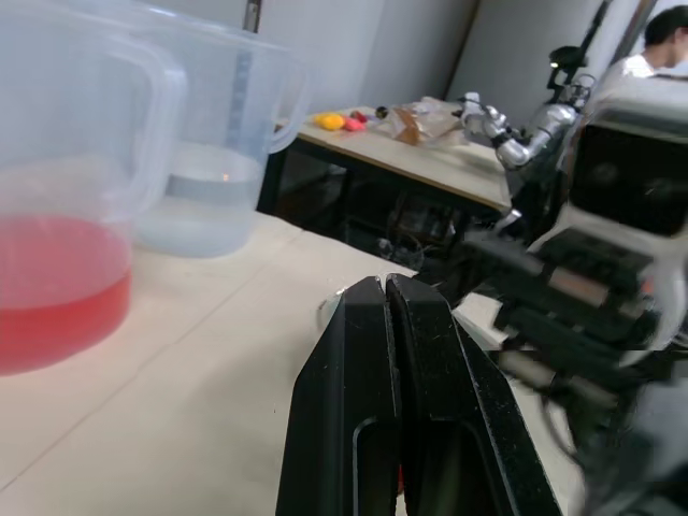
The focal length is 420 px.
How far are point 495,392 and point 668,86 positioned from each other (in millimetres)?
135

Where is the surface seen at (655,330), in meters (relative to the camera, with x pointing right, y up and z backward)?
(0.107, -0.025, -0.144)

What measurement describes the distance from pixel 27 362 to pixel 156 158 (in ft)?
0.63

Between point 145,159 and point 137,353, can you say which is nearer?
point 145,159

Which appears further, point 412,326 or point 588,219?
point 588,219

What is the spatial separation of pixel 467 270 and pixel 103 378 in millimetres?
307

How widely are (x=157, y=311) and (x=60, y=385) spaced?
115 millimetres

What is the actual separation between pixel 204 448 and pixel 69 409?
104 millimetres

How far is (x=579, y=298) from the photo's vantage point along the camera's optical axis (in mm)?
148

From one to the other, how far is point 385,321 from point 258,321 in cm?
39.2

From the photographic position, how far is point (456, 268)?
17.3cm

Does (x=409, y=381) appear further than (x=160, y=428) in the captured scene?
No

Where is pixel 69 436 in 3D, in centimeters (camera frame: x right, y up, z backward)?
(-18.9, -12.2, -28.6)

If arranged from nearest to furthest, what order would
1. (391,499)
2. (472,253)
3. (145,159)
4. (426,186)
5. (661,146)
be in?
(391,499) → (661,146) → (472,253) → (145,159) → (426,186)

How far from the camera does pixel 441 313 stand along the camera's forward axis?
73 millimetres

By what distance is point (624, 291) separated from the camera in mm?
143

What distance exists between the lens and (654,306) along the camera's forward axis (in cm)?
14.6

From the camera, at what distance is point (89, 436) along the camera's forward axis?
11.40 inches

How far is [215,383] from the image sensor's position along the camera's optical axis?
36.1 centimetres

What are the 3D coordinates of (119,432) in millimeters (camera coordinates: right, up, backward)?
(-161, -124, -299)

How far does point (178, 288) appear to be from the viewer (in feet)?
1.51

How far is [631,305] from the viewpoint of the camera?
143 millimetres

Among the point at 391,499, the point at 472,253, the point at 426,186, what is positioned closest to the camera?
the point at 391,499
